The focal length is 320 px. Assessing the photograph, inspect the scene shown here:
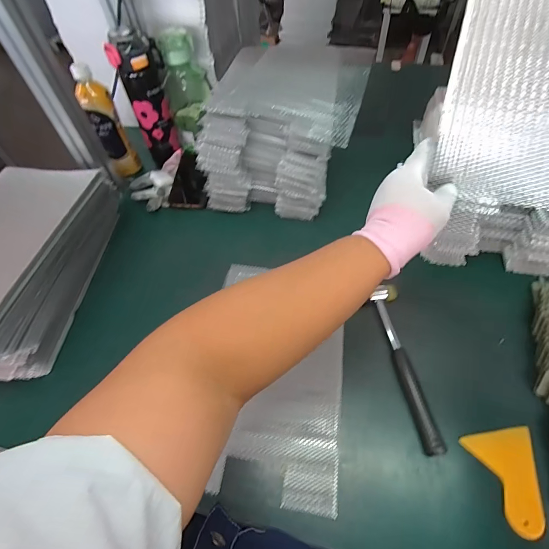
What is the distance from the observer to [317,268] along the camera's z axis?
28.1cm

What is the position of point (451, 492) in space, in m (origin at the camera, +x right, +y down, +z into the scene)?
(0.204, 0.251, 0.367)

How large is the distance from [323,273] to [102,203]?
46.9 centimetres

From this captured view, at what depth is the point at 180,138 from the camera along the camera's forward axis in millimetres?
736

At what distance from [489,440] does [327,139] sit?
45.3 centimetres

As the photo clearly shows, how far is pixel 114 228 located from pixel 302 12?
216.2 centimetres

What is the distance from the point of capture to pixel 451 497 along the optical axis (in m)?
0.364

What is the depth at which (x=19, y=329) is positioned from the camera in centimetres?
41.7

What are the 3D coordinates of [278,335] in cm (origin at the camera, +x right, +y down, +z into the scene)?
(0.3, 5.0, 26.2)

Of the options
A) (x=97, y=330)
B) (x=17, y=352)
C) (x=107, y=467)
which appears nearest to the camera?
(x=107, y=467)

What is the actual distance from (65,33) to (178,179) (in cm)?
39.1

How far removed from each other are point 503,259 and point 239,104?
50.8 centimetres

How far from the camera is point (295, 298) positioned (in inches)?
10.64

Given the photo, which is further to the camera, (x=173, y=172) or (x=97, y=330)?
(x=173, y=172)

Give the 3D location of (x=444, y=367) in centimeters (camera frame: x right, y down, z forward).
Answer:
(27.0, 14.8, 50.6)

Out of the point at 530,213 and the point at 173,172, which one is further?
the point at 173,172

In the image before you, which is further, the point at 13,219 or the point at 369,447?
the point at 13,219

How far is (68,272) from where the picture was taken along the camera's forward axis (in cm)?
49.1

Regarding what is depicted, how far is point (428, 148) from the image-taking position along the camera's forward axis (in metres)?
0.332

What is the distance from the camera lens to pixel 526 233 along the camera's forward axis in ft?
1.626

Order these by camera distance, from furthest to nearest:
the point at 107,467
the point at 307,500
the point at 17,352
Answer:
the point at 17,352, the point at 307,500, the point at 107,467

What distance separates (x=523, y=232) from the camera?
50.1cm

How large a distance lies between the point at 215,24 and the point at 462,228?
2.092 feet
